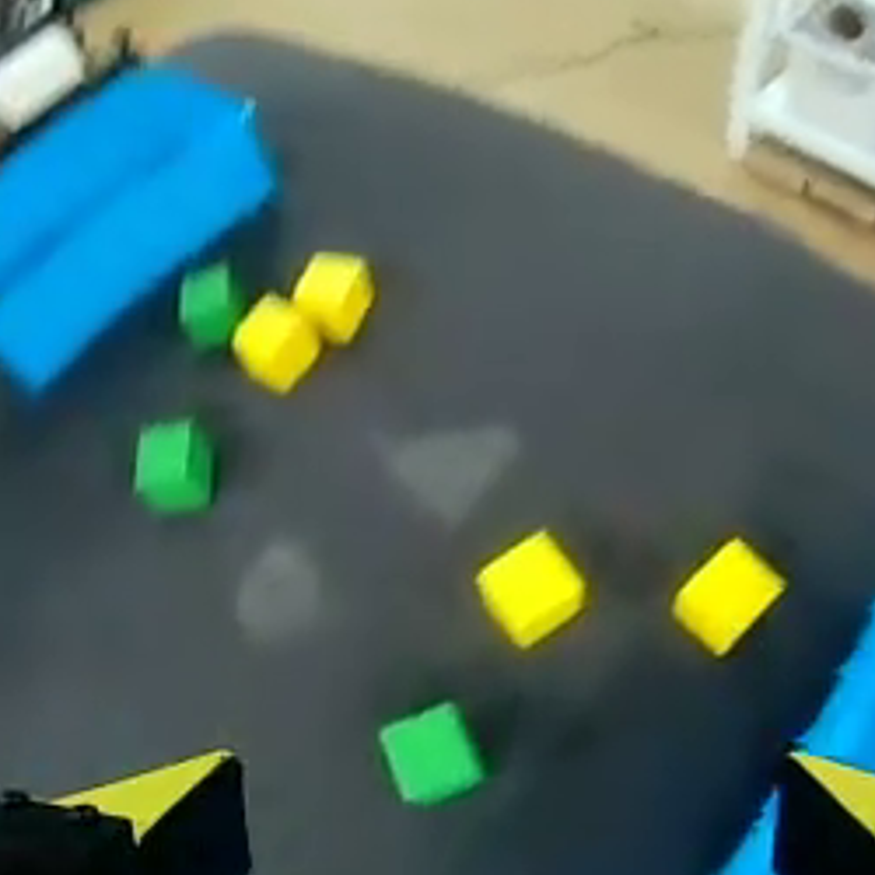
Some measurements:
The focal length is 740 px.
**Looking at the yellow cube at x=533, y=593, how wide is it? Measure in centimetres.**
approximately 3.6cm

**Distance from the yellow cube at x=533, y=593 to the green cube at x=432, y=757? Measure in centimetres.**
approximately 7.5cm

